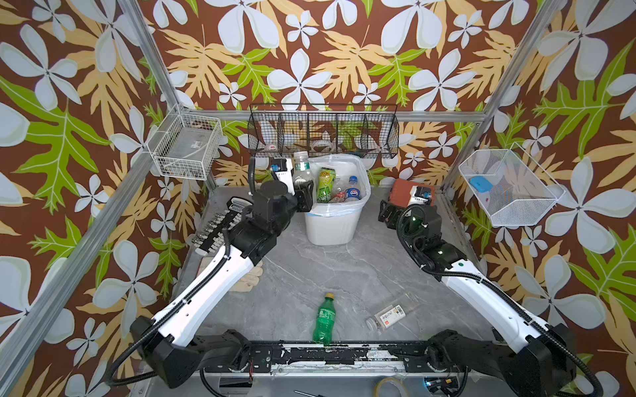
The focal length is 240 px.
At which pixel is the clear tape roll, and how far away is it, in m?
(319, 145), 0.998 m
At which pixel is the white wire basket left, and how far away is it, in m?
(185, 146), 0.863 m
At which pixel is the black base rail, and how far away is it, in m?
(439, 356), 0.662 m
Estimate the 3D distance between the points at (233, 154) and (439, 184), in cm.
102.5
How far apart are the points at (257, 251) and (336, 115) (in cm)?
65.7
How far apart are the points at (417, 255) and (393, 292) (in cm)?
36.7
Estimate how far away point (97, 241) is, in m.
0.57
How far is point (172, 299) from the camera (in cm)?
91.6
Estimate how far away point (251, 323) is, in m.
0.83
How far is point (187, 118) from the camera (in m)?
0.92
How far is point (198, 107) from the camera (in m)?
0.94
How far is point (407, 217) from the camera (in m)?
0.68
